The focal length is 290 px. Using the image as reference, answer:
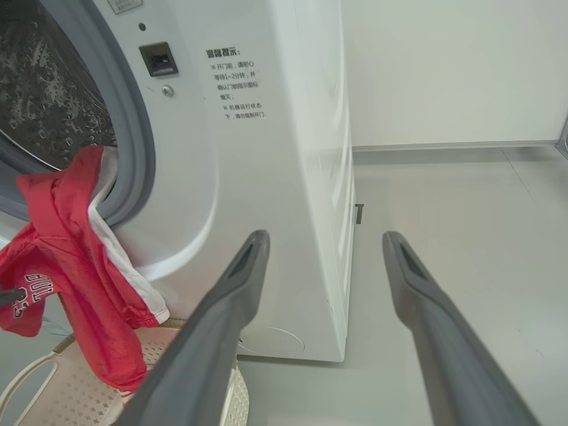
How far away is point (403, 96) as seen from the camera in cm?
79.6

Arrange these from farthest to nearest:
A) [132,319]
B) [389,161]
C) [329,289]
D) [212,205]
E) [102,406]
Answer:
[389,161], [102,406], [132,319], [329,289], [212,205]

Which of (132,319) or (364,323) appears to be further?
(364,323)

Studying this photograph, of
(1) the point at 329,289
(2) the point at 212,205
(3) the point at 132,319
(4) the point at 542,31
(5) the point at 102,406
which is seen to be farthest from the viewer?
(4) the point at 542,31

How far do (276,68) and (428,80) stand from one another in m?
0.731

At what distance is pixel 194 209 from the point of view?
0.320 m

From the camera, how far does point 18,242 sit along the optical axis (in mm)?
352

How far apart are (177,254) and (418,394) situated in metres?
0.414

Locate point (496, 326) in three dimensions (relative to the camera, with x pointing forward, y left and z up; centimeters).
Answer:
(46.3, -38.2, -20.3)

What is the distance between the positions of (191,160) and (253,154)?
2.84 inches

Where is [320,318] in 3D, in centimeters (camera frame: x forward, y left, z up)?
(37.9, -5.0, -14.3)

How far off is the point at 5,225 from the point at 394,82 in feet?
2.803

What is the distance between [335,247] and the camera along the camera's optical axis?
386 millimetres

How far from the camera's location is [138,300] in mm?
387

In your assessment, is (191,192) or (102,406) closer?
(191,192)

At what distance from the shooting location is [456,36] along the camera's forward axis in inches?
27.02

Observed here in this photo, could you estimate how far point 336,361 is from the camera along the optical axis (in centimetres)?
48.1

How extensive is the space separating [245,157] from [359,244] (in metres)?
0.528

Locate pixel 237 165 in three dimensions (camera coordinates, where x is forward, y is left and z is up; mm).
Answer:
(250, 38, 39)

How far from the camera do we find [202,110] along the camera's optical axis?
246 millimetres

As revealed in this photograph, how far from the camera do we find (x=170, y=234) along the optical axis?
0.355 m

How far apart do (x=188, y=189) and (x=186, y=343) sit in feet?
0.838
